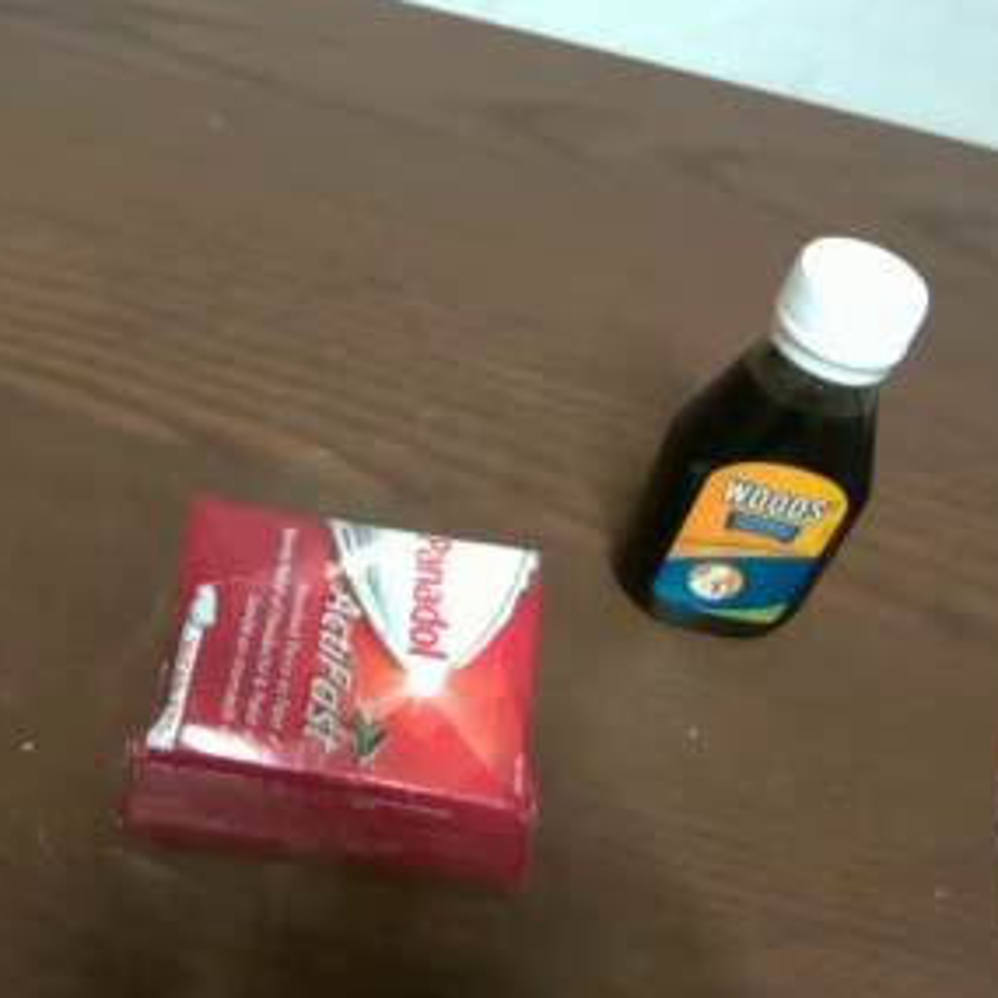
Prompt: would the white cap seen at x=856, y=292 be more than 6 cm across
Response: No.

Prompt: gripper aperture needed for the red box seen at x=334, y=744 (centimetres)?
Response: 7.6

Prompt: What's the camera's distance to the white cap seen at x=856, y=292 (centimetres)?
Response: 25.1

